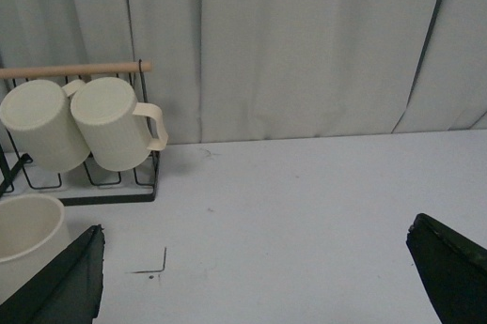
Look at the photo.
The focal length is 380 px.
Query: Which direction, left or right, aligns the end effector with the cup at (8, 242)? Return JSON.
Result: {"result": "left"}
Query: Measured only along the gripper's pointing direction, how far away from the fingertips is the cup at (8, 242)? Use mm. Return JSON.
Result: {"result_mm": 214}
